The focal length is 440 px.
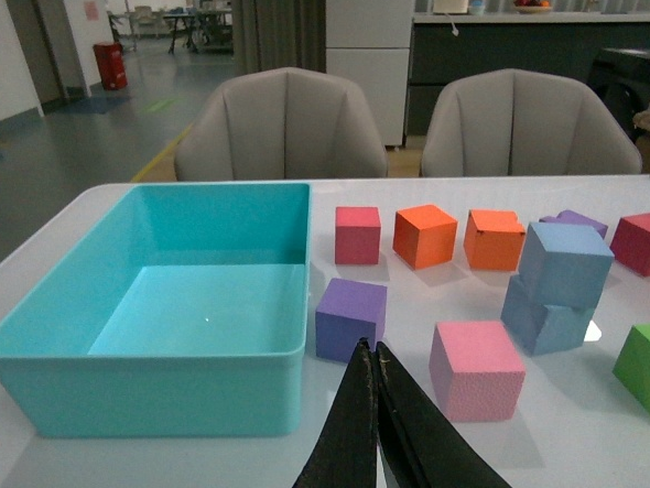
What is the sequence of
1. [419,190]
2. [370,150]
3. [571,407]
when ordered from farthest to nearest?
[370,150] > [419,190] > [571,407]

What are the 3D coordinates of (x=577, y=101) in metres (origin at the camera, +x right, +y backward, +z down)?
(0.589, -1.027, -0.331)

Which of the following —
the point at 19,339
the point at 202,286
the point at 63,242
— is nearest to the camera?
the point at 19,339

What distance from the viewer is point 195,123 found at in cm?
100.6

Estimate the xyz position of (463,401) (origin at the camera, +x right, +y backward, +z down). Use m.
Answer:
(0.115, -0.364, 0.131)

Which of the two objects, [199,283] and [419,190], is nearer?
[199,283]

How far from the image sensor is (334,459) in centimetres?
6.5

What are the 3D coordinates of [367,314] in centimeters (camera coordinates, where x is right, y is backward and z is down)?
(3.9, -40.6, 6.5)

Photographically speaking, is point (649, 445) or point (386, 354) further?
point (649, 445)

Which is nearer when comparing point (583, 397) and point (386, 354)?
point (386, 354)

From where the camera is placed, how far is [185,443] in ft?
1.187

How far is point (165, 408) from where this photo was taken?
0.337m

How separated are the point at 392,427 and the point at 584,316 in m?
0.432

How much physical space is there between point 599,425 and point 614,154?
79.8 centimetres

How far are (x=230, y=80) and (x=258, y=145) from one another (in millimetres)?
165

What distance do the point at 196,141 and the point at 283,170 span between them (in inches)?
8.52

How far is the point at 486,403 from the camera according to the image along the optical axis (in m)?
0.365

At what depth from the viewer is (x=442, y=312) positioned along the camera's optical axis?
513 mm

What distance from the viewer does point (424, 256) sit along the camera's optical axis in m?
0.580

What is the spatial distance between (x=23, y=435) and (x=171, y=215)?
30.9 cm

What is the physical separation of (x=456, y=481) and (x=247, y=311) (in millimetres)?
468

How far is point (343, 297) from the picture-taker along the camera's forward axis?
0.428 metres

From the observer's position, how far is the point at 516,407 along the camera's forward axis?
0.393 metres
